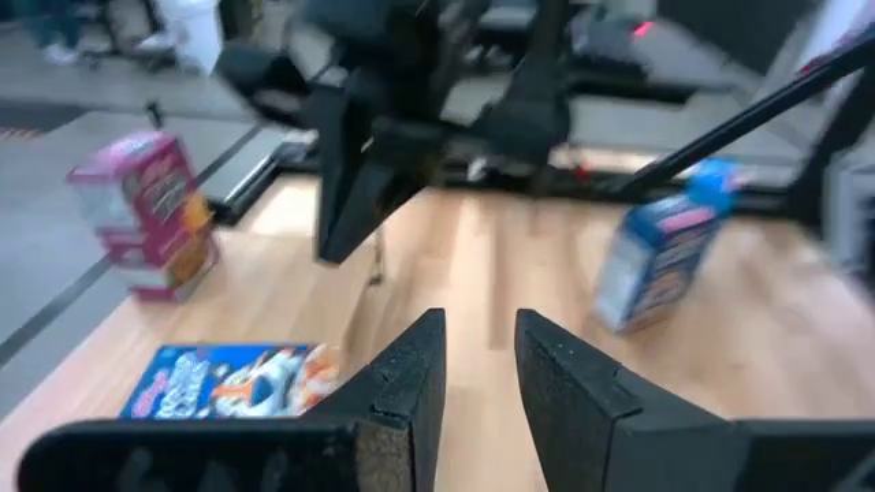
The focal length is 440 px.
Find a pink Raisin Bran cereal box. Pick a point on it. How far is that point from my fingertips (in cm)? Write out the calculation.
Where the fingertips would meet: pixel (482, 327), depth ≈ 11.0 cm
Pink Raisin Bran cereal box: pixel (144, 204), depth ≈ 32.1 cm
Ahead = object depth - fingertip depth = 32.1 - 11.0 = 21.1 cm
Right of the fingertips ≈ -22.7 cm
Down from the fingertips ≈ -5.3 cm
Distance = √(ahead² + right² + down²) = √(21.1² + (-22.7)² + (-5.3)²) = 31.4 cm
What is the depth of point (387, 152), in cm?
22.0
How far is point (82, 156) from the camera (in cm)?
244.8
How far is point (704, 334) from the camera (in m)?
0.42
